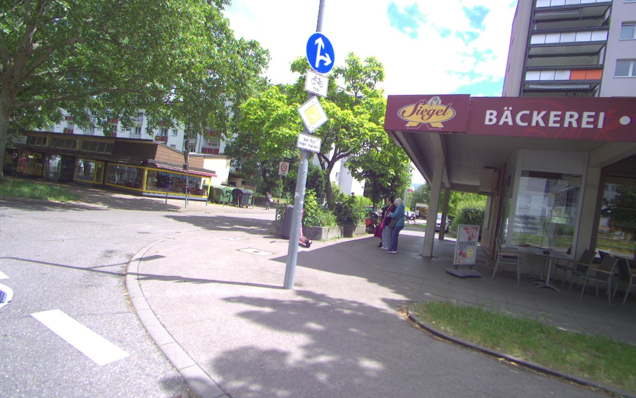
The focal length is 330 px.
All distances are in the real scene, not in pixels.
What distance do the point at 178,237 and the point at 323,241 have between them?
4.42 metres

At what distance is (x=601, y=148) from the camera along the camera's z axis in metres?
7.67

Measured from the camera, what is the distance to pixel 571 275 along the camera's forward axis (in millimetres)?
8227

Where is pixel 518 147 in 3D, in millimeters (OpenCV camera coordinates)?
(5259, -1528, 8617)

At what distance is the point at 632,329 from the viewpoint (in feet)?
17.3

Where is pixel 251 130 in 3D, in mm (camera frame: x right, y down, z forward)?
(-2853, -3117, 13667)

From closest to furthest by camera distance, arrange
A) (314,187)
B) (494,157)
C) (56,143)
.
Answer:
(494,157), (314,187), (56,143)

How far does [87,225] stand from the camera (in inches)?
384

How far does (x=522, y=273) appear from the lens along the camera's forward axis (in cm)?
854

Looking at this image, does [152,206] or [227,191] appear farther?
[227,191]

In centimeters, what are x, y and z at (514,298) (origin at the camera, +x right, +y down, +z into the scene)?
(377, 169, 630)

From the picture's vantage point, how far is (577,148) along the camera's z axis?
7.94m

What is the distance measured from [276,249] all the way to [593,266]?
7.93 meters

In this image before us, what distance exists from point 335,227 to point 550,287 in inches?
256

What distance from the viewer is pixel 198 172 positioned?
25181mm

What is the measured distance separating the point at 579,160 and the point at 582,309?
4019 mm

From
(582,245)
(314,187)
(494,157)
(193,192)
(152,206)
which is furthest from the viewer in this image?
(193,192)

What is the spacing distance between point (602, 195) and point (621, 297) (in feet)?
7.69

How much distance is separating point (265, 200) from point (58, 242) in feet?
93.9

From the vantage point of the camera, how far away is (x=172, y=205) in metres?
20.6

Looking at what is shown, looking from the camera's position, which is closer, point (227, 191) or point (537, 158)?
point (537, 158)

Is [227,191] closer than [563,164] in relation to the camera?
No

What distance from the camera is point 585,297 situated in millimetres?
7003
